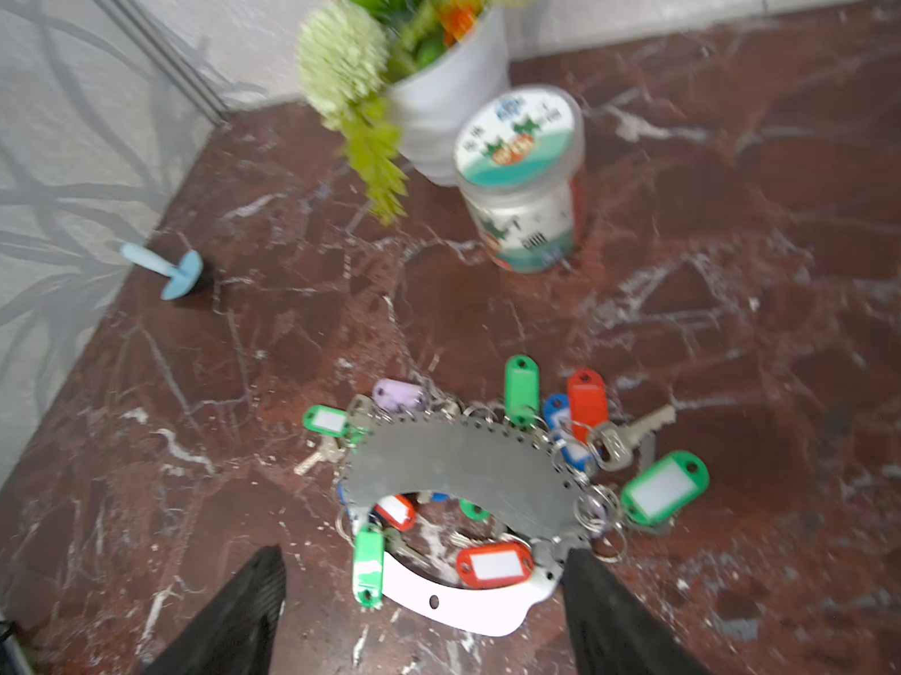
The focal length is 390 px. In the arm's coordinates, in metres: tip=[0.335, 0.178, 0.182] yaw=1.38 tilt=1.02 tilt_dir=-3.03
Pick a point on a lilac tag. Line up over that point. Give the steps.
Lilac tag: at (398, 395)
Where the gripper would land: (534, 561)
Offset right in the image ~ -0.092 m
Offset up in the image ~ 0.112 m
Image right, in the arm's axes = (cos(yaw), sin(yaw)) = (cos(1.38), sin(1.38)) = (0.190, 0.982)
Image up, in the arm's axes = (-sin(yaw), cos(yaw)) = (-0.982, 0.190)
Move = offset right * image right + offset up * image up = -0.092 * (0.190, 0.982) + 0.112 * (-0.982, 0.190) = (-0.127, -0.069) m
Goal = tip + move = (0.335, 0.178) + (-0.127, -0.069) = (0.208, 0.109) m
Length of the move = sqrt((-0.127)**2 + (-0.069)**2) = 0.145 m
Lined up already (within 0.02 m)? 0.145 >= 0.02, so no
